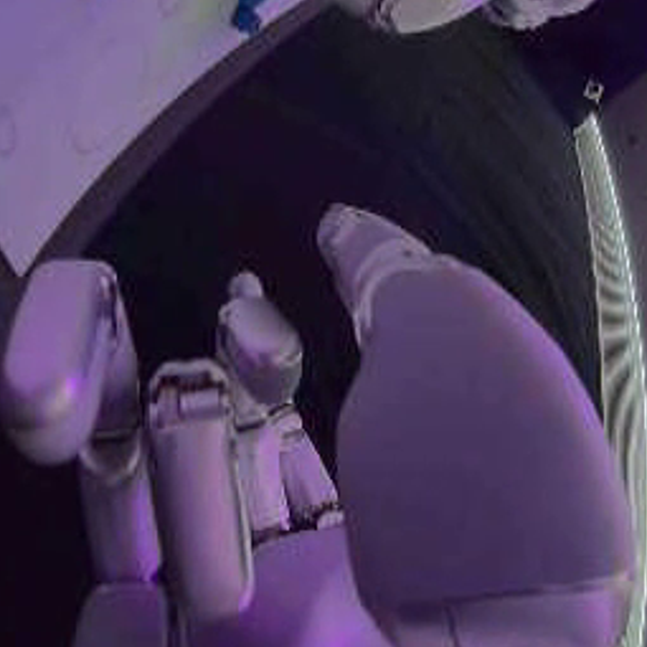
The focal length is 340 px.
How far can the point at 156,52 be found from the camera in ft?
0.617

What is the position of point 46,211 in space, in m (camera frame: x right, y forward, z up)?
(-0.176, 0.174, 0.056)

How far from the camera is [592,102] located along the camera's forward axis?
233.6 centimetres

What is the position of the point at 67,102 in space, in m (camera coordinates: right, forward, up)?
(-0.139, 0.141, 0.094)

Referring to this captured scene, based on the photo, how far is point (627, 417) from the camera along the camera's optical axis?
139.3 cm

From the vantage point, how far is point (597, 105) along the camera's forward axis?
2332 mm

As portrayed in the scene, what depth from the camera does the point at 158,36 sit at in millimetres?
180

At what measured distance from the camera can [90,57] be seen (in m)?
0.137

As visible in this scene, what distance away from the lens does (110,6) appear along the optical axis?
125 millimetres

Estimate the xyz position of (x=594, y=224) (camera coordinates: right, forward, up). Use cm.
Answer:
(207.7, 207.3, 62.2)

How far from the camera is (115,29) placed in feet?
0.461

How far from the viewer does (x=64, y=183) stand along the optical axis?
0.177 m
